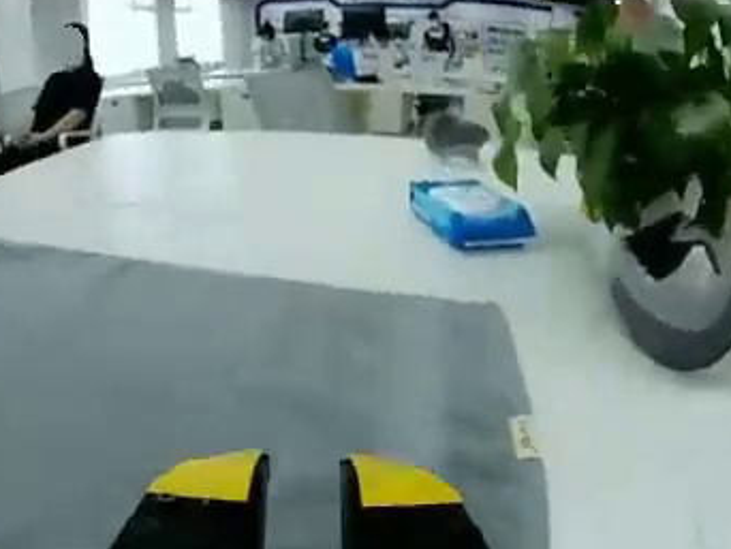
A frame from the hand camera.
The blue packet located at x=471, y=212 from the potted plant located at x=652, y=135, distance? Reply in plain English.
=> The segment joining the blue packet located at x=471, y=212 and the potted plant located at x=652, y=135 has a length of 228 mm.
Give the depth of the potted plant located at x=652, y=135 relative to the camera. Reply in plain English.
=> Along the camera's viewing axis, the potted plant located at x=652, y=135 is 329 mm out.
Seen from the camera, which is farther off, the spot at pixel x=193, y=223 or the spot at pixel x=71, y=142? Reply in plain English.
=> From the camera's viewpoint, the farther of the spot at pixel x=193, y=223 and the spot at pixel x=71, y=142 is the spot at pixel x=71, y=142.
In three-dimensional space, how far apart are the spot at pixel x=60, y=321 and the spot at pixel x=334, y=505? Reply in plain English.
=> Measured in 3D, the distance from the spot at pixel x=60, y=321 to the spot at pixel x=334, y=505 is 288 mm.
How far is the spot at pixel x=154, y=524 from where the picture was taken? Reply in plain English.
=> The distance between the lens and the spot at pixel x=154, y=524 is 69 mm.
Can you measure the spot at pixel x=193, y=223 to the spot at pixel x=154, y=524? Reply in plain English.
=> In the real scene, the spot at pixel x=193, y=223 and the spot at pixel x=154, y=524 are separated by 526 mm, point to point.
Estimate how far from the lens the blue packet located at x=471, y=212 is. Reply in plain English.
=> The z-distance from the camera to the blue packet located at x=471, y=212 is 504 mm.
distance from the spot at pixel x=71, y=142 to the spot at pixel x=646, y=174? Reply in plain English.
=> The spot at pixel x=71, y=142 and the spot at pixel x=646, y=174 sit about 2443 mm from each other.
